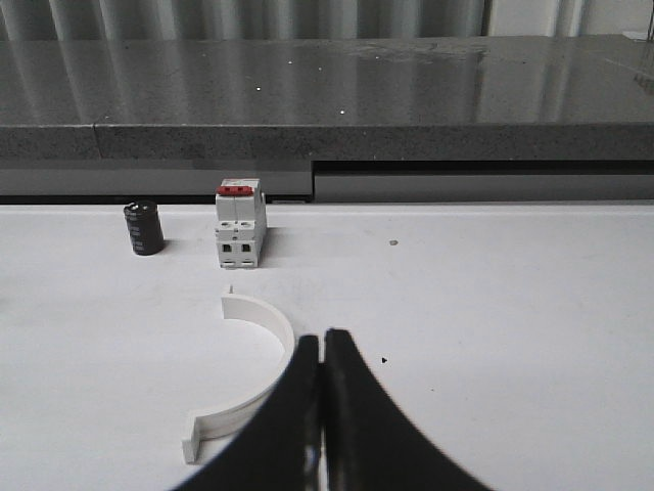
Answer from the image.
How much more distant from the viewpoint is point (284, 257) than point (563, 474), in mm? 205 millimeters
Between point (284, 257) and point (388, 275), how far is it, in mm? 103 millimeters
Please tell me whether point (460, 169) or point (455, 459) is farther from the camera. point (460, 169)
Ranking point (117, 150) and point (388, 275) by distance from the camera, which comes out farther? point (117, 150)
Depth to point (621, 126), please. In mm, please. 513 millimeters
